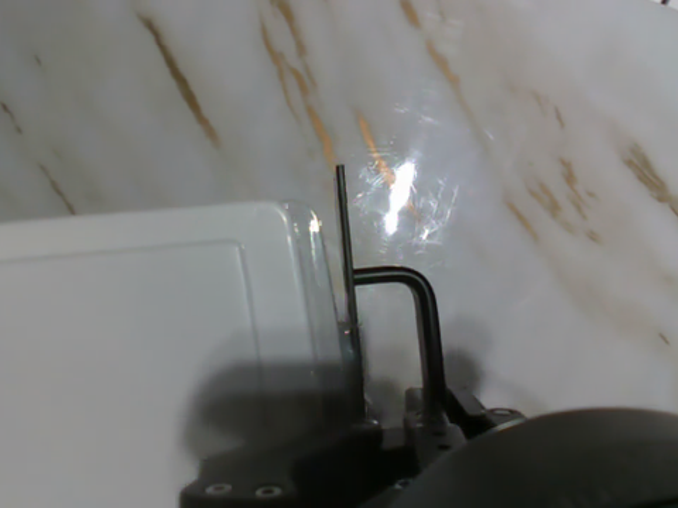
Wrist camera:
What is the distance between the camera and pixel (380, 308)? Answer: Roughly 373mm.
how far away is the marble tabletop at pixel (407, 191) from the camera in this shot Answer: The camera is 376mm from the marble tabletop at pixel (407, 191).
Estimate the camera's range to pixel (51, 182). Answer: The depth is 375mm.
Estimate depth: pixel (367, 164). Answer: 377mm or so.
